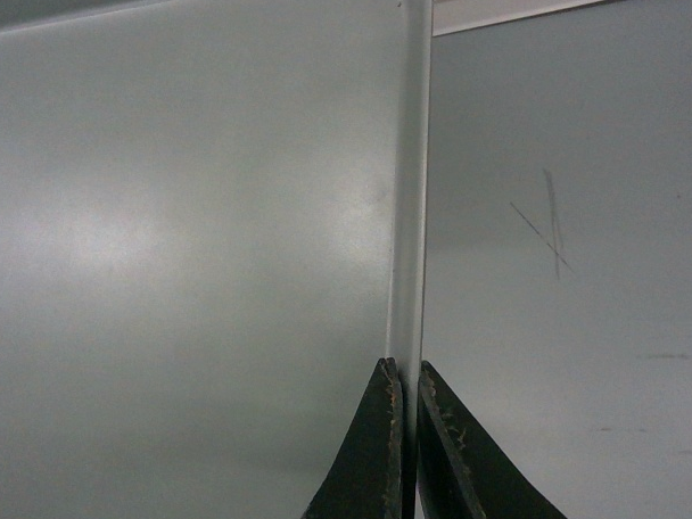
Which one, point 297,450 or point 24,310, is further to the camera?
point 24,310

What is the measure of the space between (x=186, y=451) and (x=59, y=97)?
130mm

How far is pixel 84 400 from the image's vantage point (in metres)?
0.13

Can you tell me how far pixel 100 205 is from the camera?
0.14 m

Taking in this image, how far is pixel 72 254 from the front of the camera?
0.463ft

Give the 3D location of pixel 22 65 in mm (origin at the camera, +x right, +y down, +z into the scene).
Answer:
(-121, -72, 176)

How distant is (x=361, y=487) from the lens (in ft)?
0.21

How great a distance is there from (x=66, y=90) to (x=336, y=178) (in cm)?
11.0

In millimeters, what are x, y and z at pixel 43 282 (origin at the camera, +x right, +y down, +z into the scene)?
(-92, 7, 142)

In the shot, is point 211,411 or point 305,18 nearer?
point 211,411

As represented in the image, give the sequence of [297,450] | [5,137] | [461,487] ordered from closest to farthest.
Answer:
[461,487] → [297,450] → [5,137]

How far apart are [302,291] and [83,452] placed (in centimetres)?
7.4

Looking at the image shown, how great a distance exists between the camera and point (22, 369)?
0.14m

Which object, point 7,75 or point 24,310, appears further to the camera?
point 7,75

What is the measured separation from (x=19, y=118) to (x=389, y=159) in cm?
13.9

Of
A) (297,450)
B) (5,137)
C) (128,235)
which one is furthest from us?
(5,137)

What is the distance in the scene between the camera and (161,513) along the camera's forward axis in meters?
0.11

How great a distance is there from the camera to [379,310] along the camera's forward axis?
0.11 m

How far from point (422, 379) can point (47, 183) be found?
0.456ft

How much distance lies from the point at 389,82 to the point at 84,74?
110mm

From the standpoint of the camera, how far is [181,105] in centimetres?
14.6

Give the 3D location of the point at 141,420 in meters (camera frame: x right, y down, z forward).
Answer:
(-0.053, 0.042, 0.120)

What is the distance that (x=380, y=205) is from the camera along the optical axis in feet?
0.39
